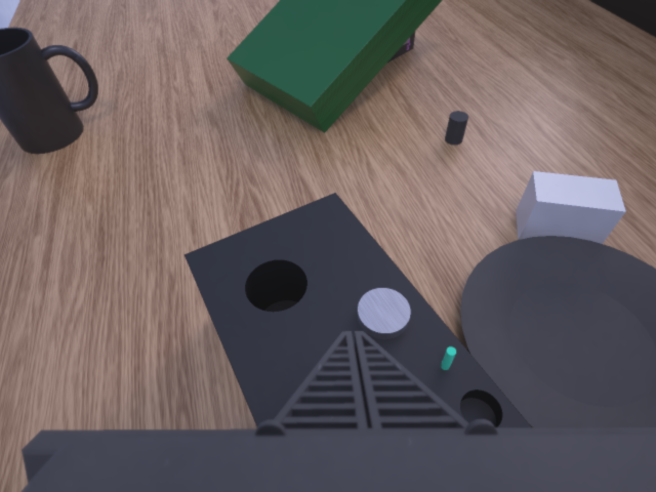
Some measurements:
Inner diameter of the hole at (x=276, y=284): 3.6 cm
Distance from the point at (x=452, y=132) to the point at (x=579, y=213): 15.4 cm
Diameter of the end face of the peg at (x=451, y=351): 0.4 cm
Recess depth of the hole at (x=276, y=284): 4.6 cm
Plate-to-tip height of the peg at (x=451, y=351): 1.6 cm
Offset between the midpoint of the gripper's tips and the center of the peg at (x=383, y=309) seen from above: 6.2 cm
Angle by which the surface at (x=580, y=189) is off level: 0 deg
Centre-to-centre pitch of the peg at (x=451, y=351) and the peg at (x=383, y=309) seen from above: 4.0 cm
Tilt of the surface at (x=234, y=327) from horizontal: 0 deg
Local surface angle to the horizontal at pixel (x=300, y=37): 24 deg
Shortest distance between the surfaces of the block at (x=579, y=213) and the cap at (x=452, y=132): 10.1 cm
